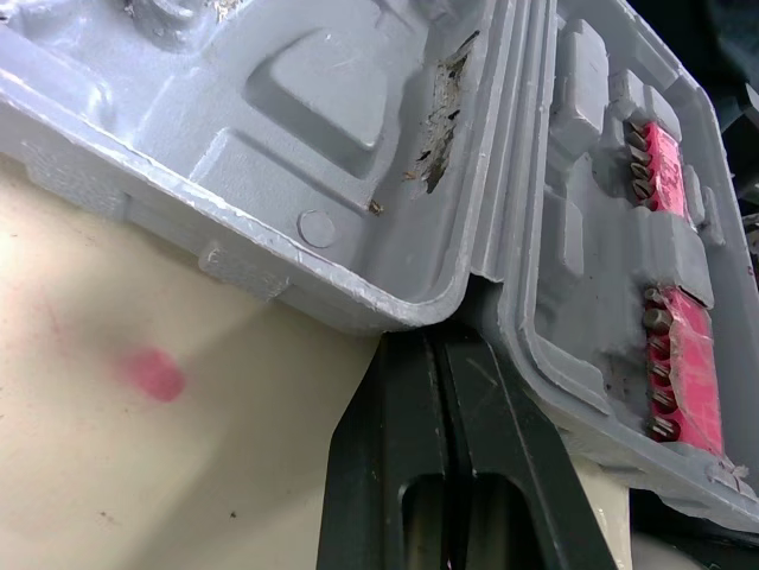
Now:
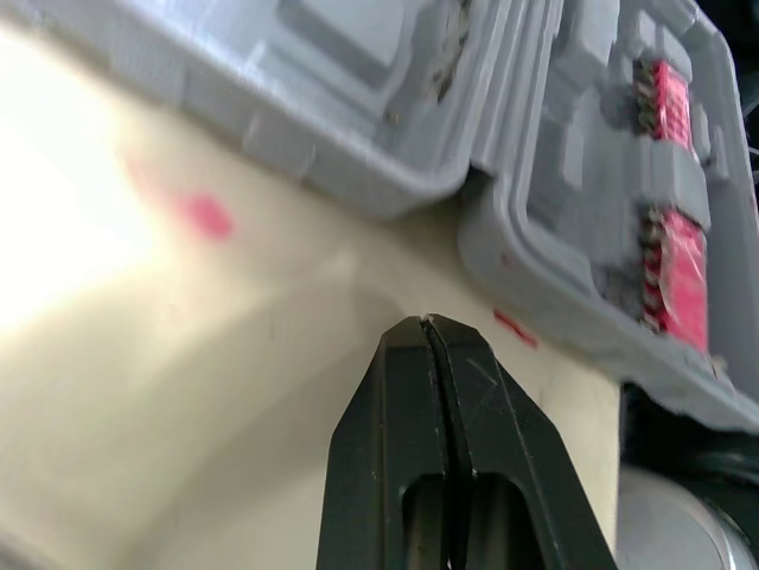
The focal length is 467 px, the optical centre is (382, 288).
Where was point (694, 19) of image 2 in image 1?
[677, 75]
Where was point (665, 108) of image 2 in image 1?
[660, 175]
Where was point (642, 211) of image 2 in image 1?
[644, 291]
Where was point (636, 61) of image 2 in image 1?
[626, 122]
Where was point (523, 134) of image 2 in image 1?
[526, 232]
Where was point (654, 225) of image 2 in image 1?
[658, 308]
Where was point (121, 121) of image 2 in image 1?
[42, 247]
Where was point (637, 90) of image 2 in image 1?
[630, 154]
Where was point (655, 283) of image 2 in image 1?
[664, 375]
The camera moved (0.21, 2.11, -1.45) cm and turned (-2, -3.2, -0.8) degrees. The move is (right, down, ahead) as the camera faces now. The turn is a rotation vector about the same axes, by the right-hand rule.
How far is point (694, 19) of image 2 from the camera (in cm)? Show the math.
In image 1: (677, 75)
Lens distortion: small
Without the rotation = (677, 75) rotated by (2, 3.2, 0.8) degrees = (724, 51)
Parallax in y = 51 - 19 = 32 px
Pixels from centre = 51 - 288 = -237 px
Depth = (focal length × move down - pixels from centre × move ahead) / parallax = (467 × 2.11 - (-237) × (-1.45)) / 32 = (985.37 - 343.65) / 32 = 641.72 / 32 = 20.1 cm
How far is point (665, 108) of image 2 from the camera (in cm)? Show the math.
In image 1: (660, 175)
Lens distortion: small
Without the rotation = (660, 175) rotated by (2, 3.2, 0.8) degrees = (701, 157)
Parallax in y = 157 - 108 = 49 px
Pixels from centre = 157 - 288 = -131 px
Depth = (focal length × move down - pixels from centre × move ahead) / parallax = (467 × 2.11 - (-131) × (-1.45)) / 49 = (985.37 - 189.95) / 49 = 795.42 / 49 = 16.2 cm
